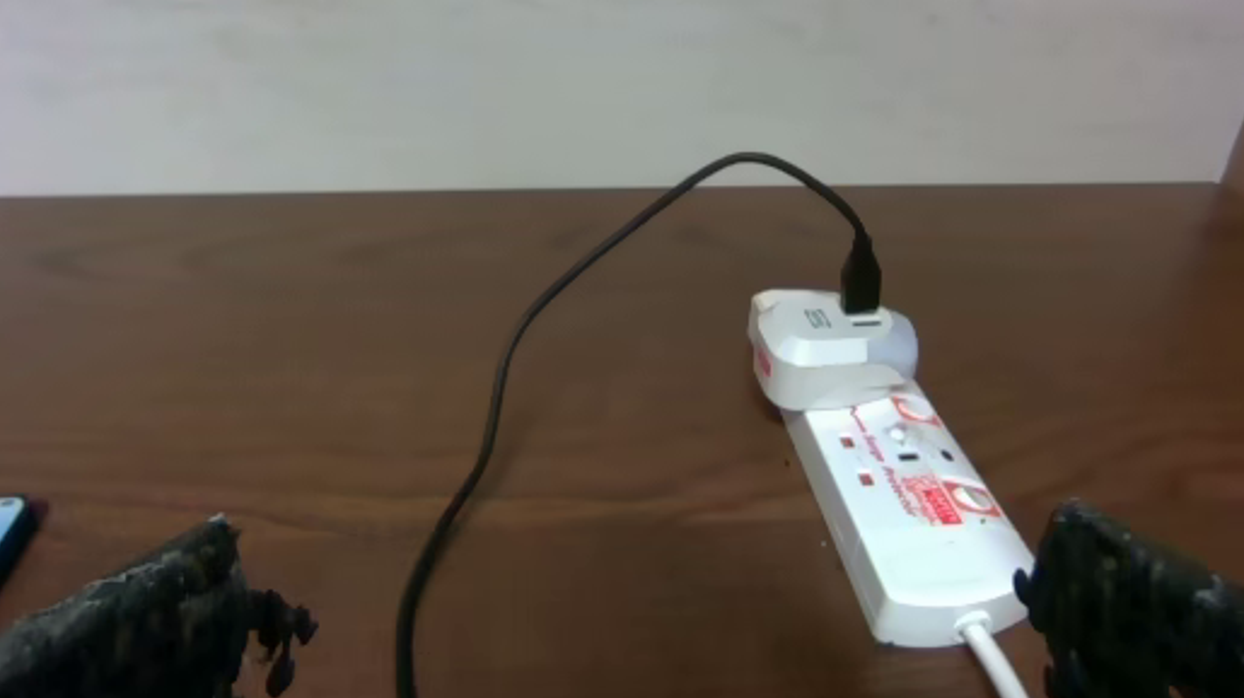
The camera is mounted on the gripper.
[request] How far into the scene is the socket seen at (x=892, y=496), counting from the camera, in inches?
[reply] Maybe 12.1 in.
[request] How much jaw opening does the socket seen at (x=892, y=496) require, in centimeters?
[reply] Something like 6.6 cm.
